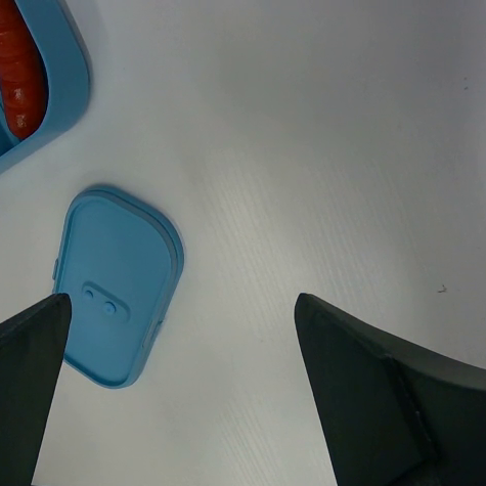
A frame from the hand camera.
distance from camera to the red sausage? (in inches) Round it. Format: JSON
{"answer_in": 10}
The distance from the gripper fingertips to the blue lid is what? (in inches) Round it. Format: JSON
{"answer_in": 6}
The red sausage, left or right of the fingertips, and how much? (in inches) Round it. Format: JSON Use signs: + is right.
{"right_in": -4}
